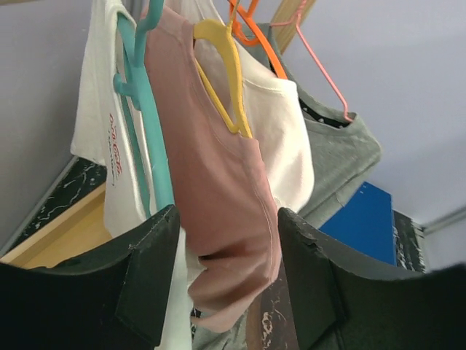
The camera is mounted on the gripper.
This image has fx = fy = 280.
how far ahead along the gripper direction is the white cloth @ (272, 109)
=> Approx. 175 mm.
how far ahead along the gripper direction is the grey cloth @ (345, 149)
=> Approx. 218 mm.
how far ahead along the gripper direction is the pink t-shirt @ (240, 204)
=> Approx. 92 mm.
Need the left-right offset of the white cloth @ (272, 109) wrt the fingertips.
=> Right 43 mm.
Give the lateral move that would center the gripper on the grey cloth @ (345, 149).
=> Right 163 mm.
